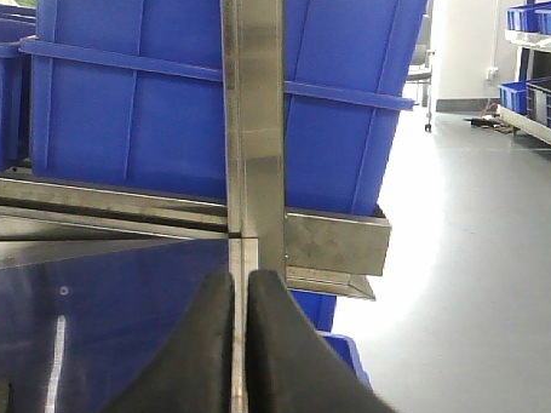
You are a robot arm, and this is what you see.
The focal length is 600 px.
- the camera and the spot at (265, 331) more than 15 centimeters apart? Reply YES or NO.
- NO
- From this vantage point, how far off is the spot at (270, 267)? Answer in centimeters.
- 69.4 centimeters
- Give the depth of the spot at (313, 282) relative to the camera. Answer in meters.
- 0.774 meters
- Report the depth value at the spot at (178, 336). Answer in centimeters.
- 9.4 centimeters
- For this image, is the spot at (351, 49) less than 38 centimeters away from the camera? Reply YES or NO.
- NO
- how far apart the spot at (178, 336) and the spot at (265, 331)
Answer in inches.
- 0.5 inches
